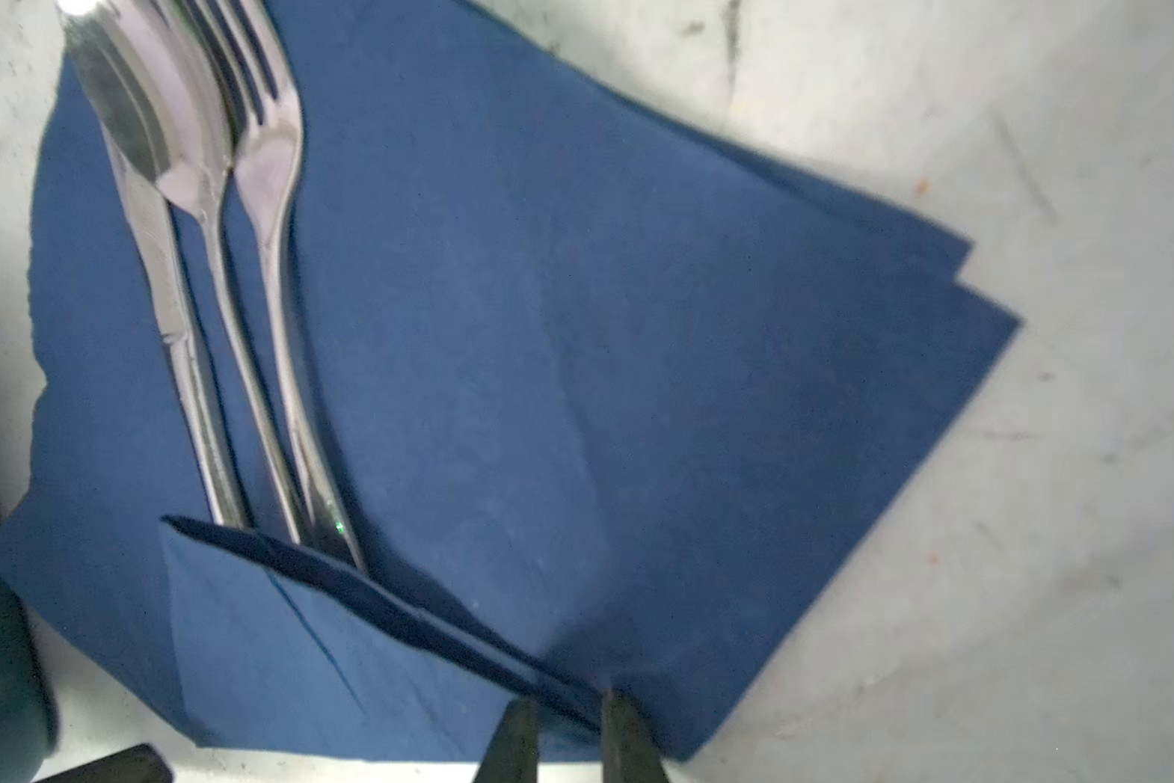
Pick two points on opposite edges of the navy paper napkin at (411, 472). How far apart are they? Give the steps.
Real span ≈ 16.2 cm
Opposite edges: (281, 750), (595, 84)
Apparent span = sqrt((595 - 281)^2 + (750 - 84)^2) = 736 px
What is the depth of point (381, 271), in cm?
9.8
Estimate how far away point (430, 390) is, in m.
0.10
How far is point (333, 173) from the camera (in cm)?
9.9
